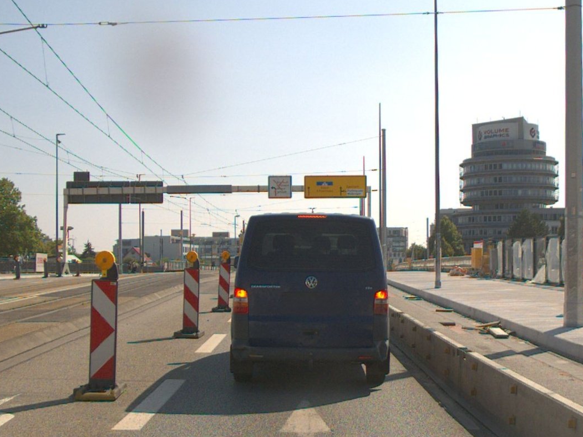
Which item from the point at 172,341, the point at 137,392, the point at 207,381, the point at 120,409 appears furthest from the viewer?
the point at 172,341

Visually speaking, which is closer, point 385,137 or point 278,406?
point 278,406

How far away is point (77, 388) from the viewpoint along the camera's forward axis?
32.3ft

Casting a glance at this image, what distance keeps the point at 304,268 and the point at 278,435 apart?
8.86ft

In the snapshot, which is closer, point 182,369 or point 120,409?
point 120,409

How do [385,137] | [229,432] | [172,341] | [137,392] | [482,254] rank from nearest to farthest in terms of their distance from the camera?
1. [229,432]
2. [137,392]
3. [172,341]
4. [482,254]
5. [385,137]

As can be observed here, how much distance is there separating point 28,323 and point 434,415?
10.4 metres

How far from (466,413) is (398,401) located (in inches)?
34.2

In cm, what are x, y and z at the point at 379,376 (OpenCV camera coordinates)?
(104, 178, 1053)

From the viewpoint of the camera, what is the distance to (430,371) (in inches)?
463

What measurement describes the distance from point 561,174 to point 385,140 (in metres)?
45.8

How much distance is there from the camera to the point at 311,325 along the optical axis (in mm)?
9855

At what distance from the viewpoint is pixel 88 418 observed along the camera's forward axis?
8277 millimetres

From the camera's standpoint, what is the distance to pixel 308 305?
9970mm

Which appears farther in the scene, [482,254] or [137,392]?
[482,254]

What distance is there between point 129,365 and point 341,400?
12.4ft

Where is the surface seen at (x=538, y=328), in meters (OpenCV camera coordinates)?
(4.71, 2.00, 16.88)

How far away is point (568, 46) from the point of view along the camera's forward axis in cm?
1723

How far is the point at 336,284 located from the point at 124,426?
303cm

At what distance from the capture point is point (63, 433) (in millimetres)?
7595

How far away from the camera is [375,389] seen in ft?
33.1

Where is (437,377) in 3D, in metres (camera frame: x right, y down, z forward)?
(1.83, 1.89, 11.09)

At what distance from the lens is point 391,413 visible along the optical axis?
859 cm
